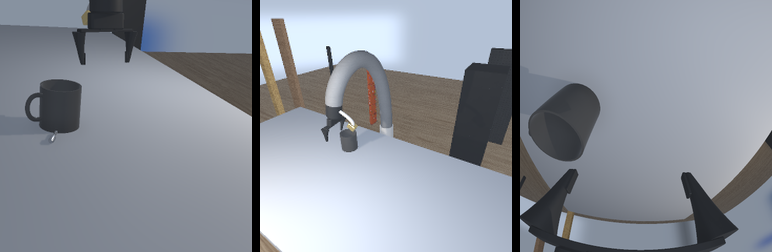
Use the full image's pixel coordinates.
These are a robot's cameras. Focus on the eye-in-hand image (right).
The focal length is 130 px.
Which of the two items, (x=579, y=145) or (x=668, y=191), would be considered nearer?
(x=579, y=145)

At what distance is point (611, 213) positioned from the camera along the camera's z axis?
562mm

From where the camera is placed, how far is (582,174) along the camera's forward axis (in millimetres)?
347

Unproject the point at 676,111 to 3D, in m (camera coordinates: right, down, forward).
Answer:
(0.055, -0.027, 0.239)

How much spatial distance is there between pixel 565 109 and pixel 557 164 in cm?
28.2

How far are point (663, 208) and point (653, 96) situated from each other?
1.732 feet

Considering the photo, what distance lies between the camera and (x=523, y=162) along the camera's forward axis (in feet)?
5.467

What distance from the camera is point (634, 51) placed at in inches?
6.90

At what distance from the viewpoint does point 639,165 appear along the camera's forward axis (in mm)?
325

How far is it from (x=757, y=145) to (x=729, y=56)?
312 mm

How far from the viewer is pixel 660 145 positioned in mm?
287

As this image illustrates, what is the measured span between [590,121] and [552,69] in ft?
0.400

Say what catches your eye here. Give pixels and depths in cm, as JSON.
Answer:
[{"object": "mug", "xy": [558, 131], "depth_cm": 20.3}]

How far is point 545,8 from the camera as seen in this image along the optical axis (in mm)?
110

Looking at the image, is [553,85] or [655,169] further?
[655,169]

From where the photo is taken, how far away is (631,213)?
22.19 inches

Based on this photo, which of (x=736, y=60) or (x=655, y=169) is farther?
(x=655, y=169)

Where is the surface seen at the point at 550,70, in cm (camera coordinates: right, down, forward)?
(-16.5, -9.6, 17.7)
